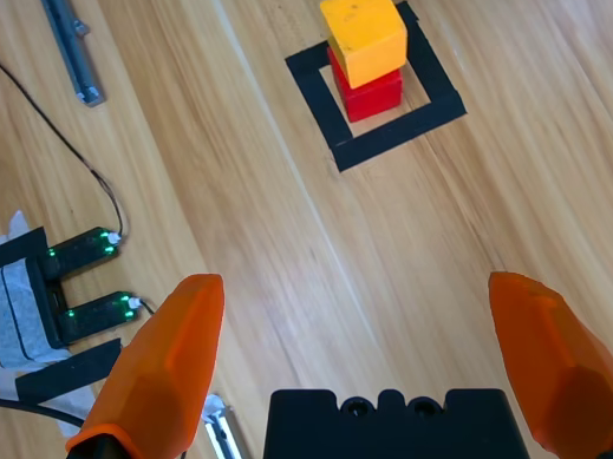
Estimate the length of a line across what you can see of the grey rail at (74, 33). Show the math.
Real span ≈ 2.6 cm
Edges: (56, 40), (87, 29)
Span in pixels = √((87 − 56)² + (40 − 29)²) = 33 px
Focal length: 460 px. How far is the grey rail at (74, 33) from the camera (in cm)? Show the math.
Distance from the camera = focal length × real span ÷ span in pixels = 460 × 2.6 ÷ 33 = 36.2 cm
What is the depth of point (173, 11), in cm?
37.1
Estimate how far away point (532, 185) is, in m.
0.33
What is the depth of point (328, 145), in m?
0.34
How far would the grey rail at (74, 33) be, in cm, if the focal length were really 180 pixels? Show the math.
Distance from the camera = focal length × real span ÷ span in pixels = 180 × 2.6 ÷ 33 = 14.2 cm
